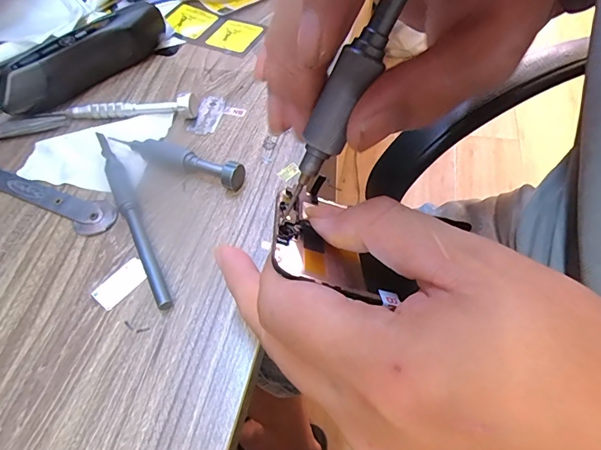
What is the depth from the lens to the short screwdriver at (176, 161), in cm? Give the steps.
Edges: (108, 137), (243, 182)
True size across the line of sight ≈ 9.7 cm
Size in pixels = √((243 − 108)² + (182 − 137)²) = 142 px
Focal length ≈ 410 px
Depth = focal length × true size ÷ size in pixels = 410 × 9.7 ÷ 142 = 28.0 cm
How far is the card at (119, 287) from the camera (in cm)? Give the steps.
Edges: (98, 303), (142, 264)
True size across the line of sight ≈ 3.4 cm
Size in pixels = √((142 − 98)² + (303 − 264)²) = 59 px
Depth = focal length × true size ÷ size in pixels = 410 × 3.4 ÷ 59 = 23.6 cm
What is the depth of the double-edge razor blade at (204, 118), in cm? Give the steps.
Edges: (219, 97), (197, 134)
True size across the line of sight ≈ 3.3 cm
Size in pixels = √((219 − 197)² + (134 − 97)²) = 43 px
Depth = focal length × true size ÷ size in pixels = 410 × 3.3 ÷ 43 = 31.5 cm
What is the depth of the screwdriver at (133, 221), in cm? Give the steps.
Edges: (102, 134), (164, 310)
True size across the line of sight ≈ 11.9 cm
Size in pixels = √((164 − 102)² + (310 − 134)²) = 187 px
Depth = focal length × true size ÷ size in pixels = 410 × 11.9 ÷ 187 = 26.1 cm
